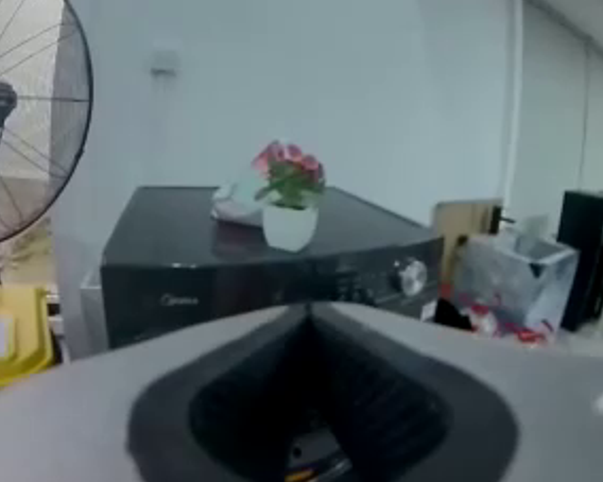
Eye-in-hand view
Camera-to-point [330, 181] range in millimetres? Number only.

1286

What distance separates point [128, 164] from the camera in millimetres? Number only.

972

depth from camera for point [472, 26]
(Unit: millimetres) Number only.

1329

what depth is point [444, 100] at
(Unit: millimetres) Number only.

1400

